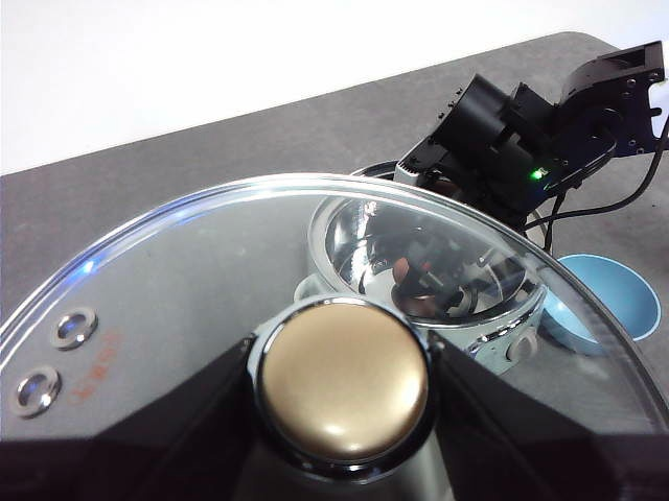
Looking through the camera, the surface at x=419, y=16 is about 923 mm away.
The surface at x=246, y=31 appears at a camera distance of 796 mm.
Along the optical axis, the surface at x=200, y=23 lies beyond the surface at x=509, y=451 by 679 mm.
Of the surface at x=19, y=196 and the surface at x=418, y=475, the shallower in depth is the surface at x=418, y=475.
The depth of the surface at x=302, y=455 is 94 mm.
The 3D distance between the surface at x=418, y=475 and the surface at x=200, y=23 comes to 803 mm.
